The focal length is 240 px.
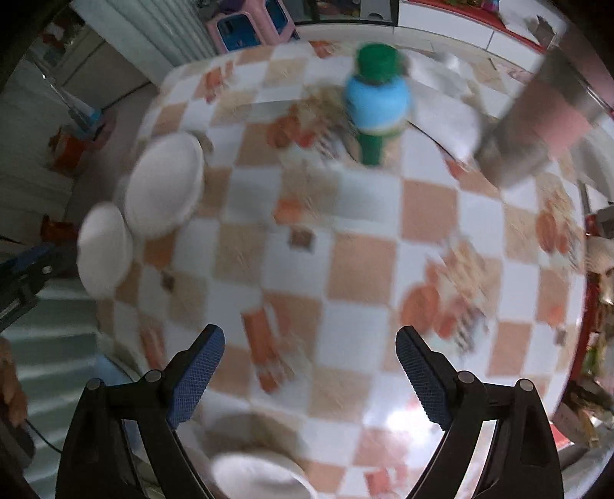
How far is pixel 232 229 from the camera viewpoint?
0.862 feet

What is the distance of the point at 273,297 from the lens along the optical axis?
0.252m

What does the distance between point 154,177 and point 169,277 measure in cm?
15.3

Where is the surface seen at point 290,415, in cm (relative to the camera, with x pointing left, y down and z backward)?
(1.9, 18.5, -23.8)

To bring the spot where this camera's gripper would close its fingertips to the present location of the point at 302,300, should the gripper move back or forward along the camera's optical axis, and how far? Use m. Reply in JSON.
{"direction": "forward", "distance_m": 0.118}

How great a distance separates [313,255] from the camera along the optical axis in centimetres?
24.7

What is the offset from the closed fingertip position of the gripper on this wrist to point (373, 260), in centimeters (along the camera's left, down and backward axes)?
(-6.8, -3.7, -10.8)

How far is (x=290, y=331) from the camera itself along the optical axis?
0.812 feet

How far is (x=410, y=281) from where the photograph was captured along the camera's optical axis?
0.228 metres

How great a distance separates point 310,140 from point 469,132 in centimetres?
21.4

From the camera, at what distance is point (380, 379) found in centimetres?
22.6

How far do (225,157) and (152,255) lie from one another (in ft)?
0.548

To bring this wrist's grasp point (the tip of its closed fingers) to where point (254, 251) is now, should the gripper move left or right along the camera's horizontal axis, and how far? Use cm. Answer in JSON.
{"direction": "left", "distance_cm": 5.8}

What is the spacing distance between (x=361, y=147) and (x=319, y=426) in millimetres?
313

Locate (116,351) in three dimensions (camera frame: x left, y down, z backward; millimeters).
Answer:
(317, 150, -277)

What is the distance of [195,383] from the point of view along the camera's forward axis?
74 millimetres

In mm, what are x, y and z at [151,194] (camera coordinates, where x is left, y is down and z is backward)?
(226, -97, -282)

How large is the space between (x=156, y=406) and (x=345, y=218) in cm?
22.9

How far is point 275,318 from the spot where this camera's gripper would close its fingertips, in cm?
12.8

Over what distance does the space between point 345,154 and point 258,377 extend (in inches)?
10.92

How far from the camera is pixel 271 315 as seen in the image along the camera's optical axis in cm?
25.1

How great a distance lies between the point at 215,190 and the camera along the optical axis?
270 mm
